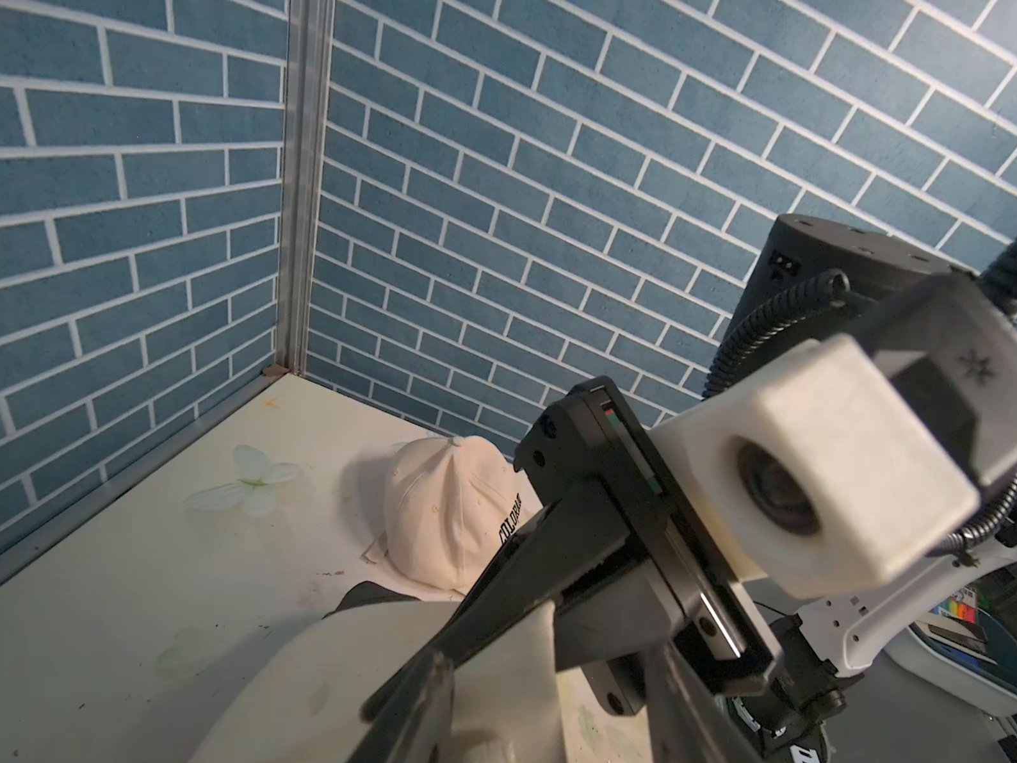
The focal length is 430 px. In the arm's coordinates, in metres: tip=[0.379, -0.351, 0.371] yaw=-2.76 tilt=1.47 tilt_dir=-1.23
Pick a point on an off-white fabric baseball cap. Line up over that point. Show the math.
Off-white fabric baseball cap: at (453, 503)
Where the gripper would land: (541, 667)
Gap right in the picture ≈ -0.012 m
Gap up in the picture ≈ 0.308 m
Picture right, in the arm's axes = (cos(yaw), sin(yaw)) = (cos(-2.76), sin(-2.76)) = (-0.928, -0.372)
Picture up, in the arm's axes = (-sin(yaw), cos(yaw)) = (0.372, -0.928)
Move = gap right × picture right + gap up × picture up = -0.012 × (-0.928, -0.372) + 0.308 × (0.372, -0.928) = (0.126, -0.281) m
Goal = tip + move = (0.379, -0.351) + (0.126, -0.281) = (0.505, -0.632) m
Distance to move = √(0.126² + (-0.281)²) = 0.308 m
Lined up already (within 0.02 m)? 0.308 ≥ 0.02, so no
